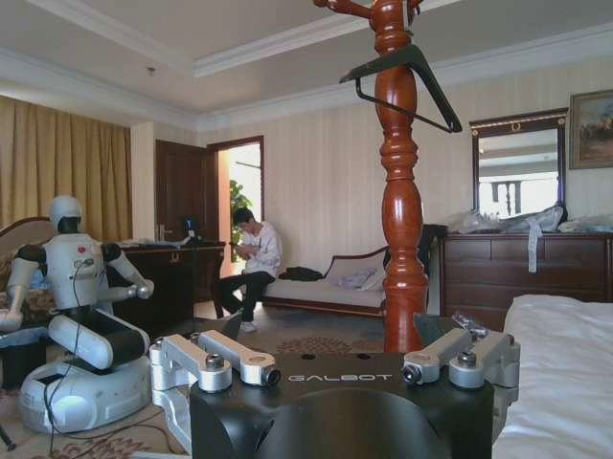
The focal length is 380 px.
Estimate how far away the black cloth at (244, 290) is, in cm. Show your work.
Physical size ≈ 41.9 cm
Edges: (221, 278), (259, 299)
Size in the image = sqrt((259 - 221)^2 + (299 - 278)^2) = 43 px
Depth = focal length * physical size / size in the image = 380 * 41.9 / 43 = 370.3 cm
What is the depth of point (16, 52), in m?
3.363
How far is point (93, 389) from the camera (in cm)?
173.8
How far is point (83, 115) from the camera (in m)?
4.475
